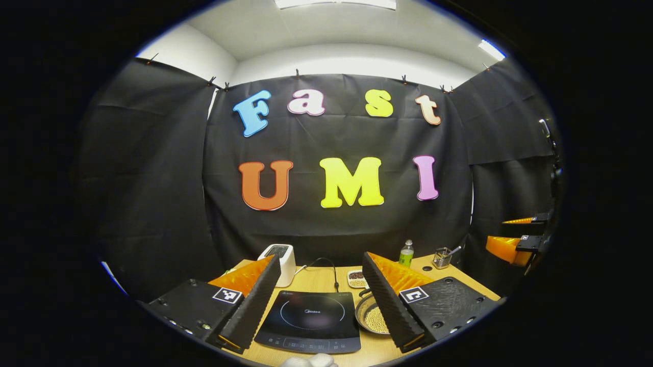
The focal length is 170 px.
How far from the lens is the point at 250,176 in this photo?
794mm

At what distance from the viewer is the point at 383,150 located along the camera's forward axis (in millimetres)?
820

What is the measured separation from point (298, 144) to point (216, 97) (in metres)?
0.81

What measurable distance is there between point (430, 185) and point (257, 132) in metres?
1.03

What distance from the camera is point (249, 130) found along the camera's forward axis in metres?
0.80

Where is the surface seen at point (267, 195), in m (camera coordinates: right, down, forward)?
(-0.301, 0.050, 0.794)

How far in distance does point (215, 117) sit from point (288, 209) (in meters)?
0.84

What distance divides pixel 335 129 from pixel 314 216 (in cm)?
52.3

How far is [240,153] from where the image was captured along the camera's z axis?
79.6 centimetres

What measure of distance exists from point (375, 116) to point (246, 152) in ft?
2.49

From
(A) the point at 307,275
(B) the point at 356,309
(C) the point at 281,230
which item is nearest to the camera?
(B) the point at 356,309

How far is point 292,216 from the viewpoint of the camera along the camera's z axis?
31.20 inches

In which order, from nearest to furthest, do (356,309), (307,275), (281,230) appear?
1. (356,309)
2. (307,275)
3. (281,230)

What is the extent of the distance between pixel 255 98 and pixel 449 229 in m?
1.51

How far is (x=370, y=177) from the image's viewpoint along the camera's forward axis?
32.02 inches

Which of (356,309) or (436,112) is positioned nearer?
(356,309)

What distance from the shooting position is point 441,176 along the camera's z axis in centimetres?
79.7

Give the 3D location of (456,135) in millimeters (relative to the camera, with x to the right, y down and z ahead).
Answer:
(875, -397, 779)

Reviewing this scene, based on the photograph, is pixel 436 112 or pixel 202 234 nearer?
pixel 202 234

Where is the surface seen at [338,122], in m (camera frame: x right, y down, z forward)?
(0.065, -0.402, 0.818)

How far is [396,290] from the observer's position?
7.6 centimetres

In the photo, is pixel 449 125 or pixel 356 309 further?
pixel 449 125

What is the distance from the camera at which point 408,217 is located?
0.80 metres
